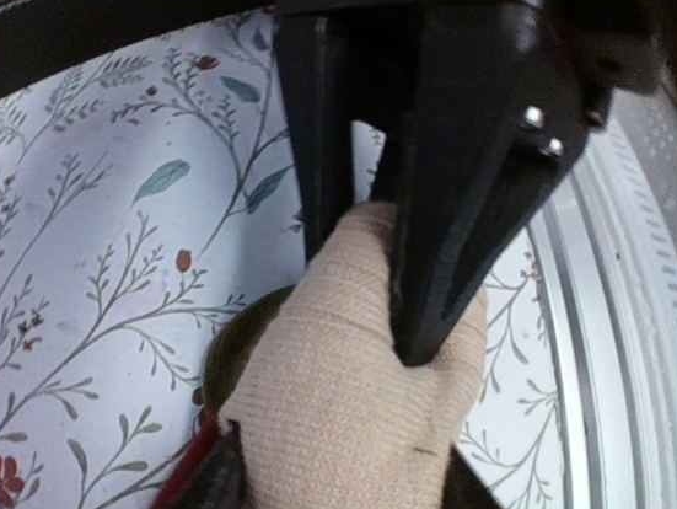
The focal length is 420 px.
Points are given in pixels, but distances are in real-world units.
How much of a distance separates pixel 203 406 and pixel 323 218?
0.210ft

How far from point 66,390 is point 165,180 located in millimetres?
81

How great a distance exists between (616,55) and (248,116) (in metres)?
0.142

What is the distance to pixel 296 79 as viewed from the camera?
0.091 meters

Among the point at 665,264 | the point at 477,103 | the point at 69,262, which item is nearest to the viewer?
the point at 477,103

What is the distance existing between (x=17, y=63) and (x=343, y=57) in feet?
0.507

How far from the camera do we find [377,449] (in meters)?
0.069

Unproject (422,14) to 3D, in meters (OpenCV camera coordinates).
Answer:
(0.016, -0.046, 0.070)

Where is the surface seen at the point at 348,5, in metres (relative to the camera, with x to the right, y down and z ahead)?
(0.002, -0.052, 0.078)

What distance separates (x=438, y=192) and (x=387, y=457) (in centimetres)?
4.9

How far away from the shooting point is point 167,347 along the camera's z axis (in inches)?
4.58

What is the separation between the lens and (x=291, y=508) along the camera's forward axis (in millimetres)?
63

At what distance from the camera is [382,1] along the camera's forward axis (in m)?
0.072

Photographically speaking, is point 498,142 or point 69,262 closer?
point 498,142

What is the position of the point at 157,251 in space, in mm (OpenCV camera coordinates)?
(-60, -1, 130)

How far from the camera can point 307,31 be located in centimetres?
8.7

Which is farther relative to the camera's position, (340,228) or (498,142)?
(340,228)

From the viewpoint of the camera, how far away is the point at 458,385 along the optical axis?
0.308 ft

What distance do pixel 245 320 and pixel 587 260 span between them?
16.1cm

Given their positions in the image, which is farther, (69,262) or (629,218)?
(629,218)

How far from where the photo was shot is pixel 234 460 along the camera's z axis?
71 mm

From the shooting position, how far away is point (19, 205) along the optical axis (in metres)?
0.122

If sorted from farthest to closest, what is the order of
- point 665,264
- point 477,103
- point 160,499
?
point 665,264, point 160,499, point 477,103
